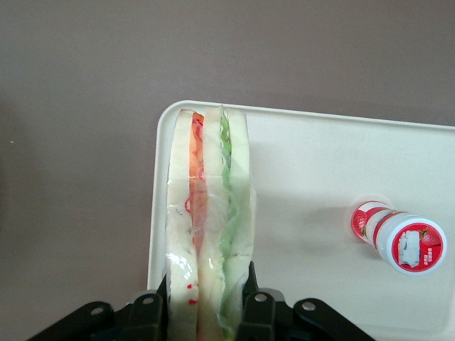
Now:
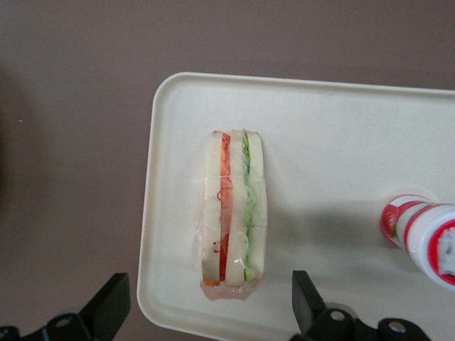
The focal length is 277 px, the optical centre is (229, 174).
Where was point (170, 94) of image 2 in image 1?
[173, 119]
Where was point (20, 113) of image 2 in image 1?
[11, 134]
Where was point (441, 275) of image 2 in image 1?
[400, 265]
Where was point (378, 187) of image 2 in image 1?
[349, 196]
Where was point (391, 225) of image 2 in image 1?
[361, 226]
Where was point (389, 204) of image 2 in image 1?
[357, 209]
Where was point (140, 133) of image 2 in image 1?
[143, 154]
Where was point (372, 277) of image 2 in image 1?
[346, 267]
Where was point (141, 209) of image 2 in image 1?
[146, 224]
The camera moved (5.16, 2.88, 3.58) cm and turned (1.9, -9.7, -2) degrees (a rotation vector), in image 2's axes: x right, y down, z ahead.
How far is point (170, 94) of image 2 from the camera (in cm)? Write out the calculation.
Same point in image 1: (173, 119)
Lens distortion: small
With the camera's turn undone = (173, 119) rotated by (-1.9, 9.7, 2) degrees = (223, 128)
Disparity in x = 223 - 170 = 53 px
Pixels from centre = 223 - 229 = -6 px
Depth = (focal length · move right - pixels from centre · move ahead) / disparity = (277 · 5.16 - (-6) · 3.58) / 53 = (1429.32 - (-21.48)) / 53 = 1450.8 / 53 = 27.4 cm
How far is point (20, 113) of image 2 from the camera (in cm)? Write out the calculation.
Same point in image 1: (11, 134)
Lens distortion: small
With the camera's turn undone = (11, 134) rotated by (-1.9, 9.7, 2) degrees = (80, 141)
Disparity in x = 80 - 20 = 60 px
Pixels from centre = 80 - 229 = -149 px
Depth = (focal length · move right - pixels from centre · move ahead) / disparity = (277 · 5.16 - (-149) · 3.58) / 60 = (1429.32 - (-533.42)) / 60 = 1962.74 / 60 = 32.7 cm
